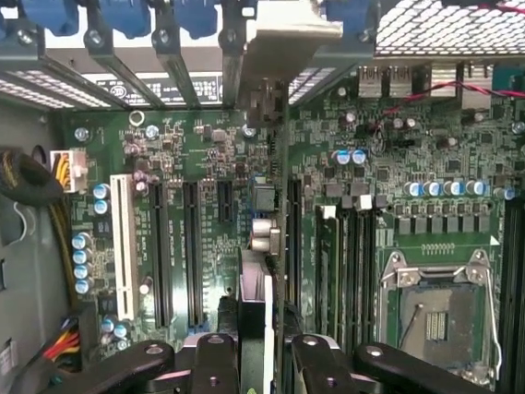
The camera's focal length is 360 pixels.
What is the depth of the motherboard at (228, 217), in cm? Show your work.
Real size: about 27.5 cm
Edge pixels: (71, 205), (503, 238)
Size in the image = sqrt((503 - 71)^2 + (238 - 205)^2) = 433 px
Depth = focal length * real size / size in the image = 360 * 27.5 / 433 = 22.9 cm
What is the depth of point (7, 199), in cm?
17.1
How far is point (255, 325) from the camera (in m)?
0.123
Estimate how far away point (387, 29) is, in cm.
14.5
